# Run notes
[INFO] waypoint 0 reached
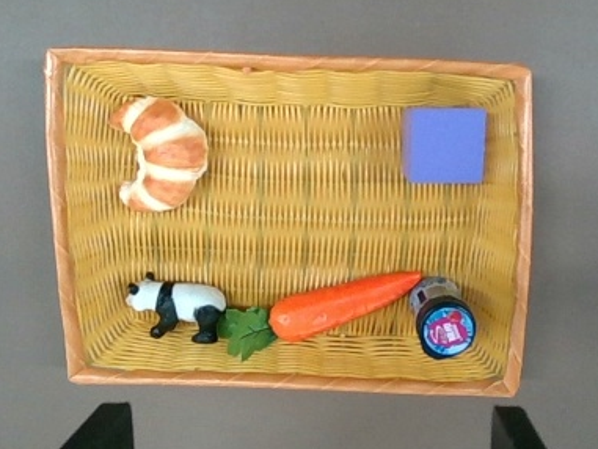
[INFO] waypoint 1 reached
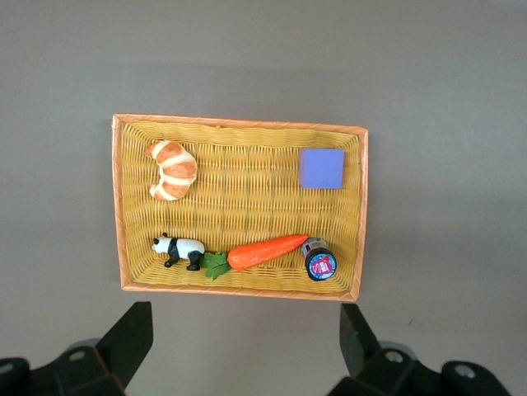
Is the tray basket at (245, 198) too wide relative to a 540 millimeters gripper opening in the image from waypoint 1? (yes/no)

no

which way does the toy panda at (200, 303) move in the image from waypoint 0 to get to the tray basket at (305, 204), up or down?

up

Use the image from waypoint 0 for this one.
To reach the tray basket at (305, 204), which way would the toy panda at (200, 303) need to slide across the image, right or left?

right

